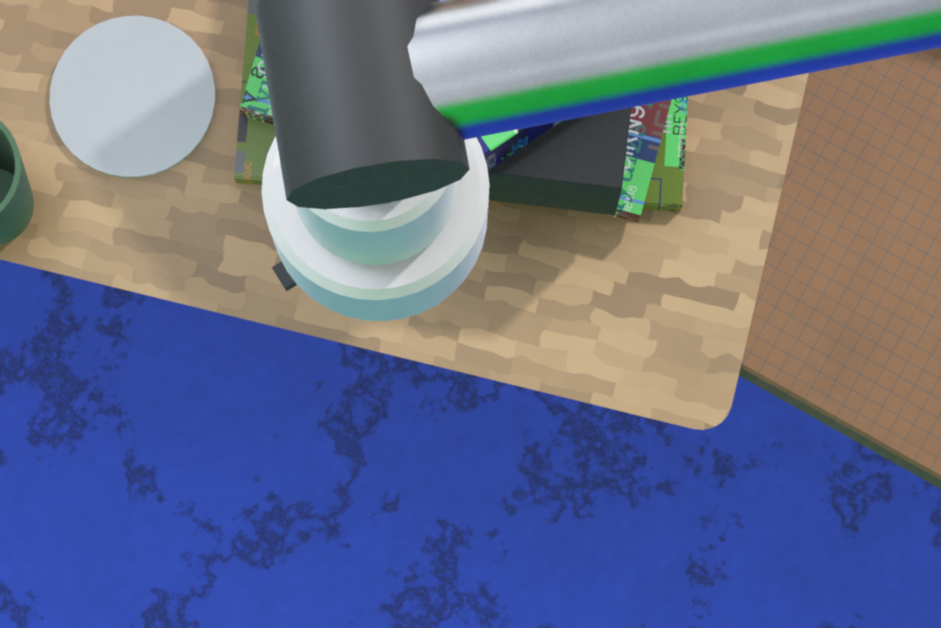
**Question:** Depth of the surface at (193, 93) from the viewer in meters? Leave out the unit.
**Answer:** 1.37

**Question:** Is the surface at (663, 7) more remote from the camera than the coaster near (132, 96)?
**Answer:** no

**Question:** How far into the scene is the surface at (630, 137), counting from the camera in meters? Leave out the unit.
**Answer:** 1.33

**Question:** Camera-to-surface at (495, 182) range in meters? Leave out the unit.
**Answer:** 1.28

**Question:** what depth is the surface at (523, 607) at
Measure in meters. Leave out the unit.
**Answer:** 2.05

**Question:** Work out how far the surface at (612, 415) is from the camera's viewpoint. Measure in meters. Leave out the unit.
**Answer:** 2.08

